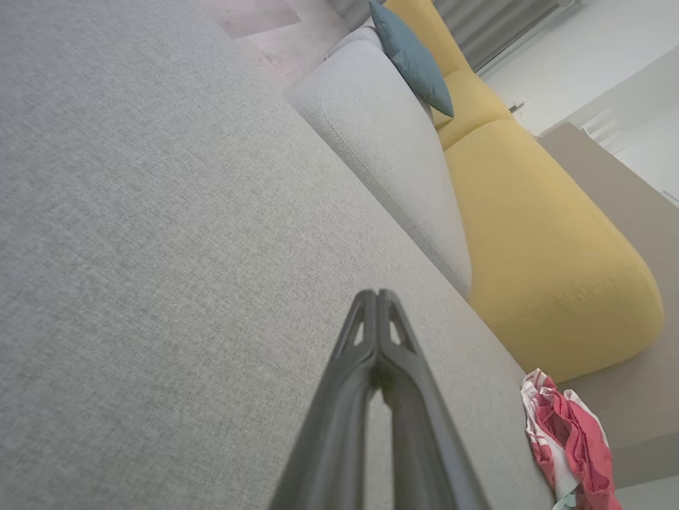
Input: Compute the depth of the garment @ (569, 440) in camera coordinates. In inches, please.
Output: around 15.8 in
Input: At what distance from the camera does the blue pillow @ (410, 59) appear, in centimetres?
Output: around 152.0 cm
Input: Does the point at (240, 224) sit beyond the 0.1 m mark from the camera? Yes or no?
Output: yes
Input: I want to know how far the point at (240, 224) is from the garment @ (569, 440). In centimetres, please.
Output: around 47.4 cm
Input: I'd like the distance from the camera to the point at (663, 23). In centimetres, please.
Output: around 163.4 cm
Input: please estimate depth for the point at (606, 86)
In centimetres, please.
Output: around 161.4 cm
